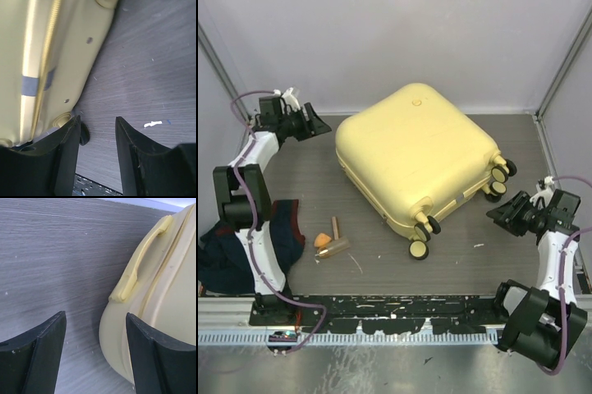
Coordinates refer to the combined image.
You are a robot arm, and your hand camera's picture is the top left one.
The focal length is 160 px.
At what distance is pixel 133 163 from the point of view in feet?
0.224

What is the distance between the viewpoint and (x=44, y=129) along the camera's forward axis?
30.4cm

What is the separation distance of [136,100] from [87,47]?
10.7 centimetres

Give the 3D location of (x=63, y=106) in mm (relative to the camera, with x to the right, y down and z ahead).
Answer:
(-65, 16, 300)

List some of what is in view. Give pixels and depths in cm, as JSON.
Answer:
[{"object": "white scrap", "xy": [152, 123], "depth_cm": 23.5}]

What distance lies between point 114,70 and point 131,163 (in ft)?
0.676

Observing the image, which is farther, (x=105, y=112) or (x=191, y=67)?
(x=105, y=112)

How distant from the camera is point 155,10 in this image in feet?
0.642

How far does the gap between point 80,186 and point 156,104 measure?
358 mm

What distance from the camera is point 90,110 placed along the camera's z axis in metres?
0.336

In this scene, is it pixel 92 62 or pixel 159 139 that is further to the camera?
pixel 92 62

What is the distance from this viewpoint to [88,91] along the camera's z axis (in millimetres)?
326

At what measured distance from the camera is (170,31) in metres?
0.189

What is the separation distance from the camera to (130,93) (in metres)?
0.251

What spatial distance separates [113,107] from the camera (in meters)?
0.286

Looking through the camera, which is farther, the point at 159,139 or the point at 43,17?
the point at 159,139

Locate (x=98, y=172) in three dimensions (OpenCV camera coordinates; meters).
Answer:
(0.001, 0.172, 0.367)

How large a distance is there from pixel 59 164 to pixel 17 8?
132 mm
